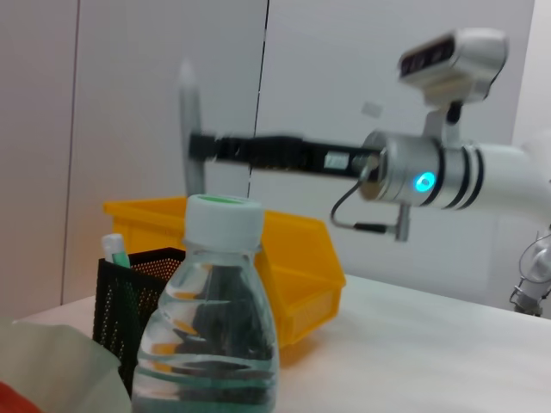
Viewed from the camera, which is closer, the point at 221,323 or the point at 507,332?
the point at 221,323

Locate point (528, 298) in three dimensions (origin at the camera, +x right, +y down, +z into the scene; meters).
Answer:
(0.925, 0.323, 1.897)

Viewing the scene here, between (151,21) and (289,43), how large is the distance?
0.30 m

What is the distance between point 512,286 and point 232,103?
5.580 feet

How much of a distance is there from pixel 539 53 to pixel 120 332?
2.33m

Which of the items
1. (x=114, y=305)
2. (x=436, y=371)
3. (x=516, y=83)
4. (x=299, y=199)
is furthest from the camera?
(x=299, y=199)

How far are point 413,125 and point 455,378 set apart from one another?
0.43 metres

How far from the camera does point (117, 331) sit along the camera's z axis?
357 millimetres

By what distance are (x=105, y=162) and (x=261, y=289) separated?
16.89 inches

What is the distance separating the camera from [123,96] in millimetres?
611

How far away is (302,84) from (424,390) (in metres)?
0.55

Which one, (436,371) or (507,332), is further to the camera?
(507,332)

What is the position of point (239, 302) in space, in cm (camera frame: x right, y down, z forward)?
(-1.2, 3.8, 21.1)

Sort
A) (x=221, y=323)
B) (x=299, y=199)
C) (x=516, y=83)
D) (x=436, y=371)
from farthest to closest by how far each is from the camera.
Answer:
(x=299, y=199)
(x=516, y=83)
(x=436, y=371)
(x=221, y=323)

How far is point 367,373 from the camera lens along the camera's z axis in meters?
0.49

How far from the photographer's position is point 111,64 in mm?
587

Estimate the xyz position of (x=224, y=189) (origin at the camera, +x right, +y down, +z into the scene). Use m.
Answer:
(-0.074, -0.032, 0.853)

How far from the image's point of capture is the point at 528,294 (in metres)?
1.89

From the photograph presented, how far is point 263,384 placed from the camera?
21.5 centimetres

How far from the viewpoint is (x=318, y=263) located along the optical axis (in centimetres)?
56.9

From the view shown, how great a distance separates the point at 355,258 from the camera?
2.849 ft

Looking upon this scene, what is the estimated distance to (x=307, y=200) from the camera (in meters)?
0.89

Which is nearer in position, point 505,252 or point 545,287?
point 545,287
